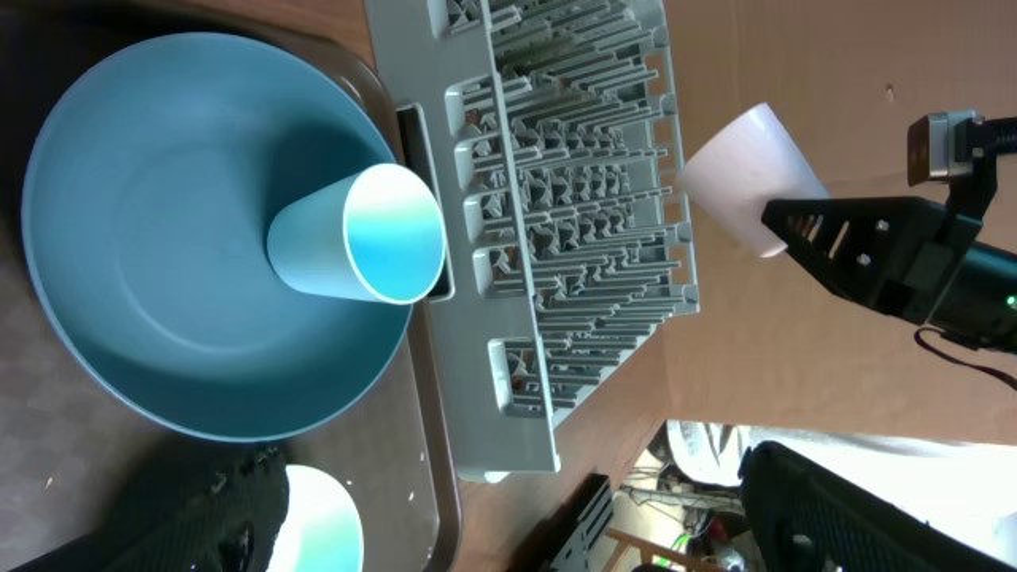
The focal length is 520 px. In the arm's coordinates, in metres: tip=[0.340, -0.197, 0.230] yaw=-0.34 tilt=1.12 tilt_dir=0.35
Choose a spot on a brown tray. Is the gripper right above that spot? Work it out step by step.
Brown tray: at (80, 442)
Going straight down, the gripper lands at: (43, 407)
Gap right in the picture ~ 0.014 m
Gap up in the picture ~ -0.016 m
Picture right, in the arm's axes = (cos(yaw), sin(yaw)) = (cos(-0.34), sin(-0.34)) = (0.943, -0.333)
Picture up, in the arm's axes = (-sin(yaw), cos(yaw)) = (0.333, 0.943)
Move = gap right * picture right + gap up * picture up = 0.014 * (0.943, -0.333) + (-0.016) * (0.333, 0.943) = (0.008, -0.020) m
Goal = tip + move = (0.340, -0.197) + (0.008, -0.020) = (0.348, -0.217) m
Distance to move = sqrt(0.008**2 + (-0.020)**2) = 0.022 m
Lined up (within 0.02 m)? 0.022 >= 0.02, so no
